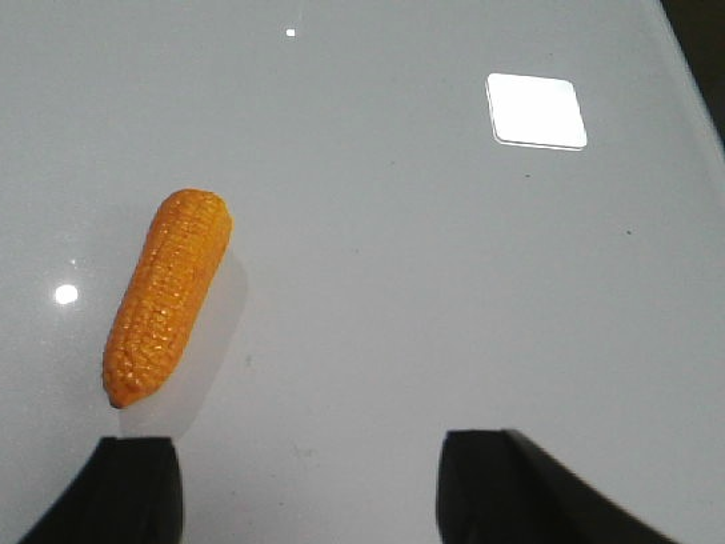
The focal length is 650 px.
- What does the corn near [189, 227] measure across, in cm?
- 3.8 cm.
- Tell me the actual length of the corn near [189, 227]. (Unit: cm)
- 12.9 cm.
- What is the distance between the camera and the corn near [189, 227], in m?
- 0.362 m.
